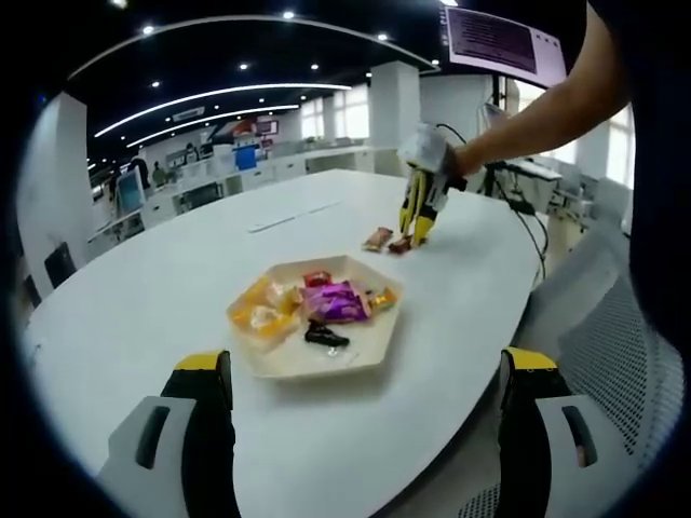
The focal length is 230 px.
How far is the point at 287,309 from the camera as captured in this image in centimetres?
27.4

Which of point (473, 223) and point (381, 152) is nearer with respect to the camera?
point (473, 223)

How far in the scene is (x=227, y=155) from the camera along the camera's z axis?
6.596 feet

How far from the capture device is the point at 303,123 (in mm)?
5849

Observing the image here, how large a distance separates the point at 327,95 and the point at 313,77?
106.0cm

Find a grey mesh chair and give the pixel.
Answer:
[621,356]

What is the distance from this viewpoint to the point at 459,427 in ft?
0.48

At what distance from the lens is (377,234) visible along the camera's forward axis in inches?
18.16

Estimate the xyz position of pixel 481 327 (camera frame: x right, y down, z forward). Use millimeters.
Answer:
(151, 89, 248)

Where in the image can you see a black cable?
(522, 206)

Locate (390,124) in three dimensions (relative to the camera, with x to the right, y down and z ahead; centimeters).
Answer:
(58.9, -260.1, 395.3)

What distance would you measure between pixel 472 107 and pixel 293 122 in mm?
5109

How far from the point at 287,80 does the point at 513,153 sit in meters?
5.86

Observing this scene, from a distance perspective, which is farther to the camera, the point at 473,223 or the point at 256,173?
the point at 256,173

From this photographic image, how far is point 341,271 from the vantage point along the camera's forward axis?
34.7 centimetres

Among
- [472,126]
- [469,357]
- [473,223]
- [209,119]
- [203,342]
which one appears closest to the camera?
[469,357]

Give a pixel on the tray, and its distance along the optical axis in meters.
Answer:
(281, 365), 0.210 meters

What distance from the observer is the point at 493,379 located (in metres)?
0.18

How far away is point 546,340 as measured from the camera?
0.20 metres

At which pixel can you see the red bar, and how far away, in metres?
[401,246], 0.418 metres

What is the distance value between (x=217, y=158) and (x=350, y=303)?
250.4cm
